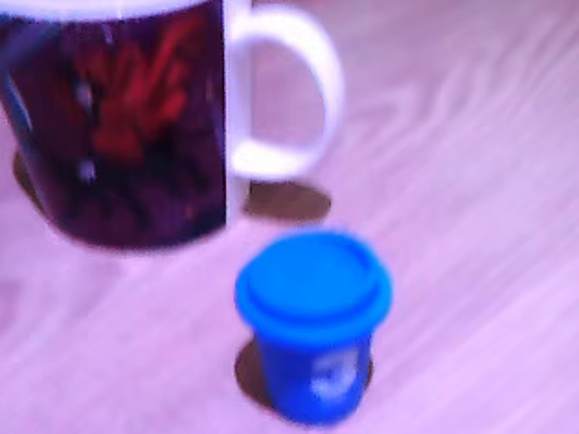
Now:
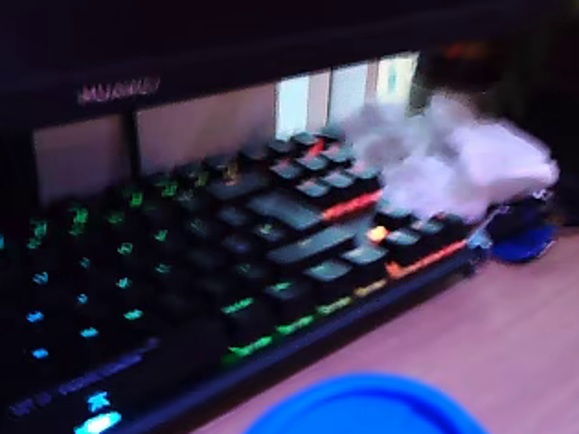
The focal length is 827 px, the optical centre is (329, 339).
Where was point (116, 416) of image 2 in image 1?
out of view
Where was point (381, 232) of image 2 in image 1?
out of view
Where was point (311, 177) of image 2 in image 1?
out of view
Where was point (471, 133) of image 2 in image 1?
out of view
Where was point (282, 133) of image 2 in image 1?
out of view
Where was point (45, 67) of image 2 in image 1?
out of view
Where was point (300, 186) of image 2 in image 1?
out of view
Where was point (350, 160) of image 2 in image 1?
out of view
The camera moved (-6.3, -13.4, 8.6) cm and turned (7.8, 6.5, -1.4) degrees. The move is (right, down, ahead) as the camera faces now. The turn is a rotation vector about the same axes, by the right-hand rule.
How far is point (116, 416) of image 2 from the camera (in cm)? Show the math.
Match in image 1: out of view, so can't triangulate
Depth ~ 27.9 cm
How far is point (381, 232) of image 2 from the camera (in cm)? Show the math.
Match in image 1: out of view, so can't triangulate
Depth ~ 39.2 cm
